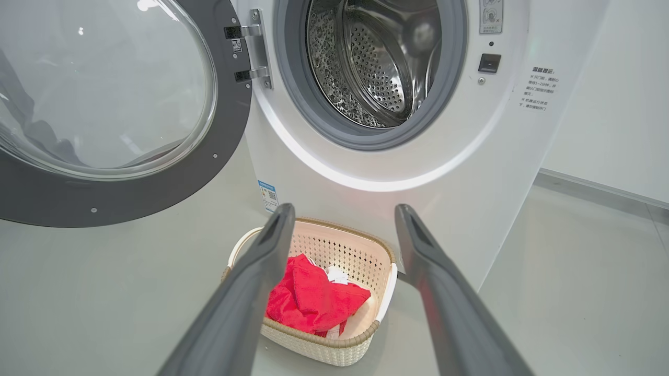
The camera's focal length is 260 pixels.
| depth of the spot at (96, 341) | 19.0 in |
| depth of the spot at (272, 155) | 23.4 in |
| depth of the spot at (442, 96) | 13.7 in |
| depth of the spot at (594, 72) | 24.6 in |
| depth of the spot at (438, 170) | 15.8 in |
